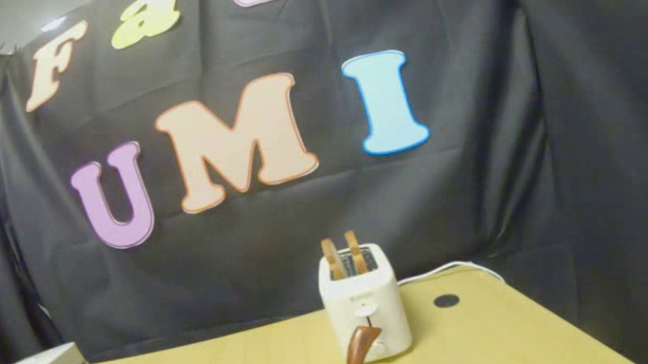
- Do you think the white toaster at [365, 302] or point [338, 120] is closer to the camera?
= white toaster at [365, 302]
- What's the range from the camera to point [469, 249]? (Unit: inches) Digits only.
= 31.3
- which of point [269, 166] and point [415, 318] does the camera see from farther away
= point [269, 166]
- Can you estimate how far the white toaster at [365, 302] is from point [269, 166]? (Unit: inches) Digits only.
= 19.0
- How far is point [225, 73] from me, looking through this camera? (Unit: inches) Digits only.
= 33.1
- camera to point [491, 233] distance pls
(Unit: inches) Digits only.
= 31.0
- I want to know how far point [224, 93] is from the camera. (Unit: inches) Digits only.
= 33.0
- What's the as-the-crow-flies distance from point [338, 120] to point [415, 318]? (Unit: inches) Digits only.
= 22.2
